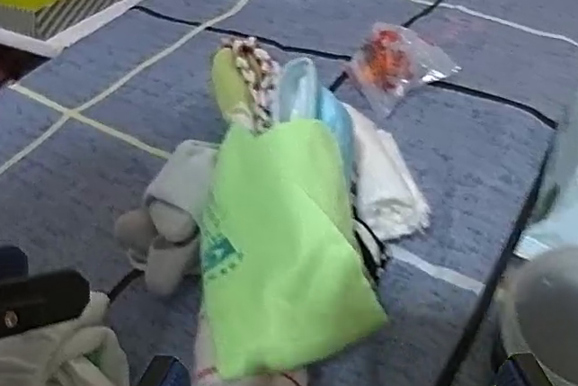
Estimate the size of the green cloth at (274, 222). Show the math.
Physical span ≈ 9.3 cm
Opposite edges: (255, 134), (306, 365)
Apparent span = √((306 − 255)² + (365 − 134)²) = 237 px
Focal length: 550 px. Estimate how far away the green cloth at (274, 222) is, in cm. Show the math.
Depth = focal length × physical span / apparent span = 550 × 9.3 / 237 = 21.6 cm
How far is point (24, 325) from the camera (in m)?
0.158
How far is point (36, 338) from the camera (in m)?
0.193
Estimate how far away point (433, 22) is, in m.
0.480
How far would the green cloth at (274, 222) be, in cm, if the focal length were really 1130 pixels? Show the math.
Depth = focal length × physical span / apparent span = 1130 × 9.3 / 237 = 44.3 cm
